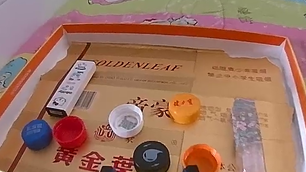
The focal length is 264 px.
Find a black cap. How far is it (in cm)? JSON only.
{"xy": [151, 158], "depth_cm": 20.7}
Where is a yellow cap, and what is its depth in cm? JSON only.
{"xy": [185, 108], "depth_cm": 24.0}
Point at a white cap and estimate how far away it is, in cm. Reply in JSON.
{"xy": [125, 121], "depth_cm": 24.3}
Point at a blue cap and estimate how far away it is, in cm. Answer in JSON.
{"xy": [37, 135], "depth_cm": 23.1}
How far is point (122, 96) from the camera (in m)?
0.27
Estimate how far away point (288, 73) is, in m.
0.27
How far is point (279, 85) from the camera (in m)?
0.27
